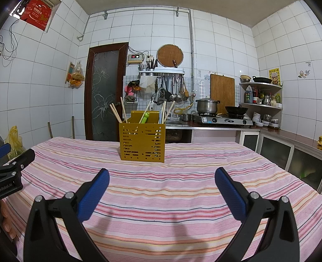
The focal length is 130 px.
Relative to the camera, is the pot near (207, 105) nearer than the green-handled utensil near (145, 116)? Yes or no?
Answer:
no
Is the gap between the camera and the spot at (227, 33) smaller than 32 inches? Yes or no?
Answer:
no
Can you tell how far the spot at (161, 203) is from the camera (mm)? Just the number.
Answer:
224
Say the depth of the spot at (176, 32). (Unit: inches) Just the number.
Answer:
58.9
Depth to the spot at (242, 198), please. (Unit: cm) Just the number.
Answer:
5.7
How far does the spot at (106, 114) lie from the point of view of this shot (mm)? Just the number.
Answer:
1726
